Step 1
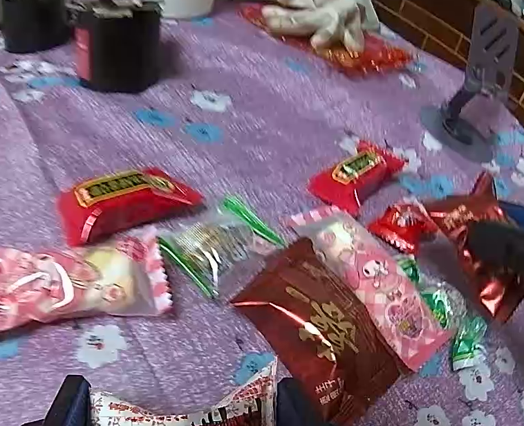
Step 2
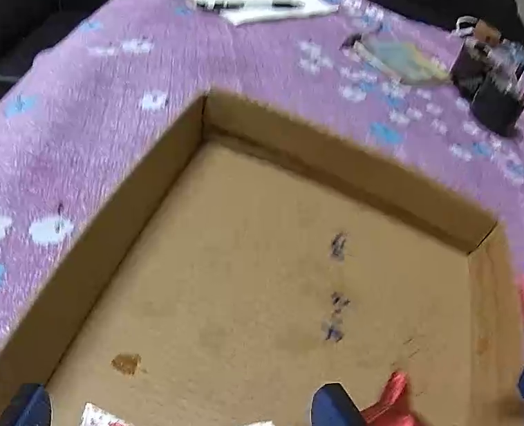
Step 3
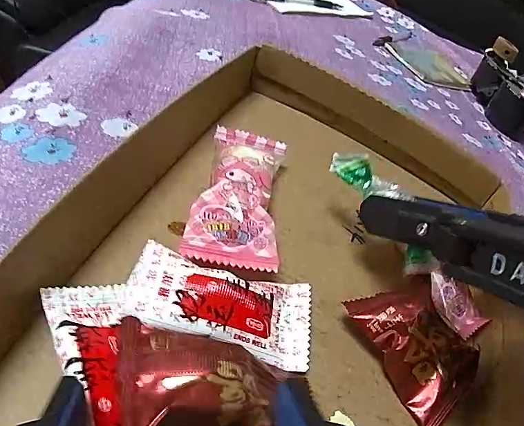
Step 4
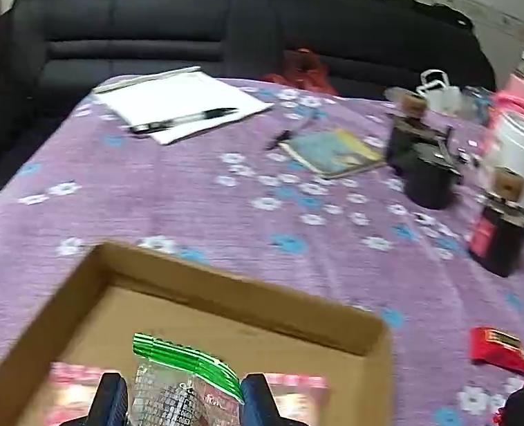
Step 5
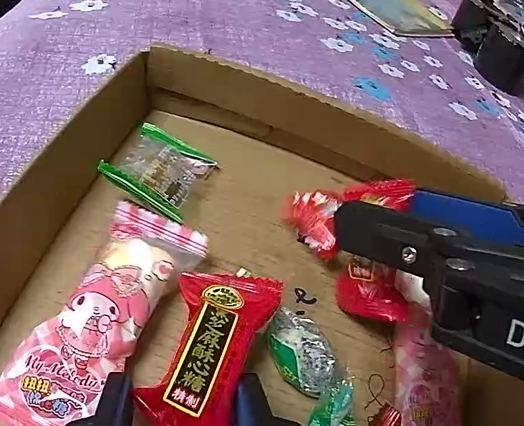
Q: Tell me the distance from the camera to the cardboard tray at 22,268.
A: Its depth is about 0.142 m.
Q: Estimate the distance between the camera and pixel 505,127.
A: Maybe 0.310 m.
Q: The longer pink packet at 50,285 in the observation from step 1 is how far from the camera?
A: The longer pink packet at 50,285 in the observation from step 1 sits about 0.143 m away.
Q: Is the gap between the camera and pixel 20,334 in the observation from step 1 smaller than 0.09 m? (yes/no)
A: No.
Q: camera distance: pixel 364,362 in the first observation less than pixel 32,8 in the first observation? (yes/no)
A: Yes.
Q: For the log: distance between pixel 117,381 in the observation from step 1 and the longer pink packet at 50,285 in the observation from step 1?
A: That's roughly 0.045 m.
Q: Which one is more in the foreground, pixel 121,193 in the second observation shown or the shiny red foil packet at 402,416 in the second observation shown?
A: The shiny red foil packet at 402,416 in the second observation shown is in front.
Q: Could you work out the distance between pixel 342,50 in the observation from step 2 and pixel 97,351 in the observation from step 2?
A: ~0.411 m
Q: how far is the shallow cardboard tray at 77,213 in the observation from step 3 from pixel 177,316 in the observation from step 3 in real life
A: 0.056 m
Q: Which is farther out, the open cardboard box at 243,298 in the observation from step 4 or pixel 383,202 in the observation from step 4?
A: It would be pixel 383,202 in the observation from step 4.
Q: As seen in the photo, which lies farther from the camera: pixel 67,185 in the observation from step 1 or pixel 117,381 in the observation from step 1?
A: It's pixel 67,185 in the observation from step 1.
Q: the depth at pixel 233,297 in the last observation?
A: Pixel 233,297 in the last observation sits about 0.139 m away.
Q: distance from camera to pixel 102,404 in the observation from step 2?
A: It's roughly 0.143 m from the lens.
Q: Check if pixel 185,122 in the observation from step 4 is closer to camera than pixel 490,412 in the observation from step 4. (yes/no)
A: No.
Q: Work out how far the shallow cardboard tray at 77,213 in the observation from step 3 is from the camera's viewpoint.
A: Depth: 0.153 m.
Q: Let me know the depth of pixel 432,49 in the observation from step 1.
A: Roughly 0.966 m from the viewpoint.
